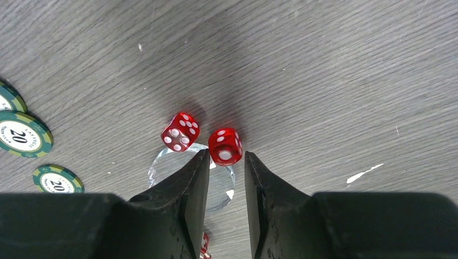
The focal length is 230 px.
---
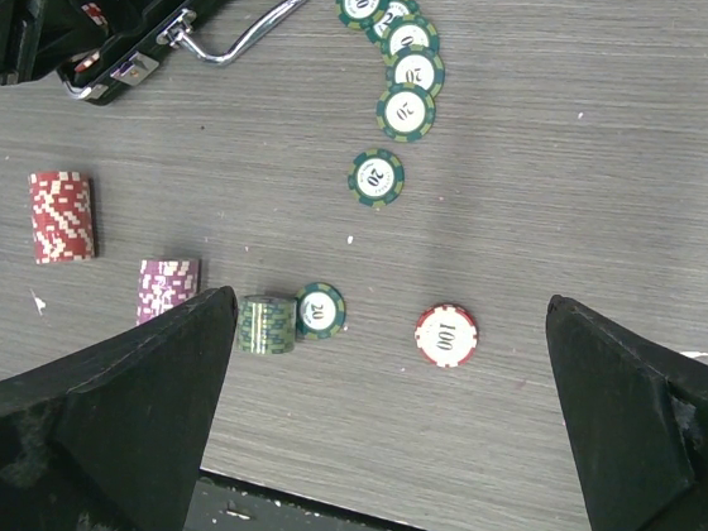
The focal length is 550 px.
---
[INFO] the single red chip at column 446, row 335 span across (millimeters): 40
